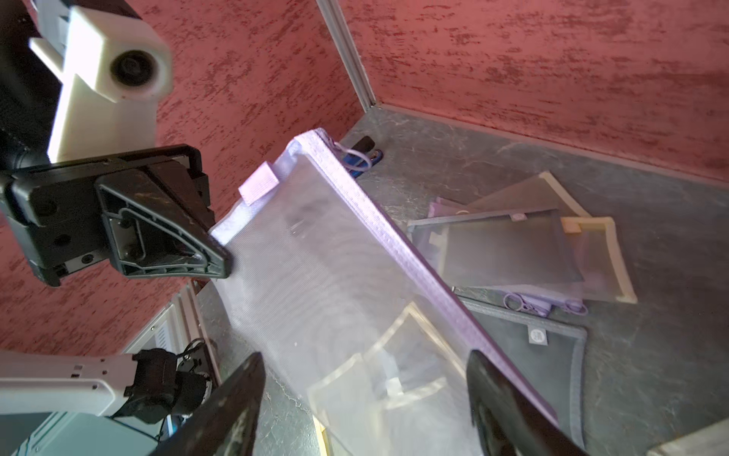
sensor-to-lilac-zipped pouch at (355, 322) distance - 5.6 inches
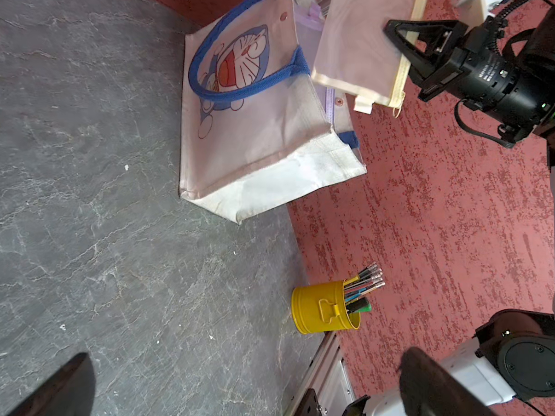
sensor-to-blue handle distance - 14.6 inches
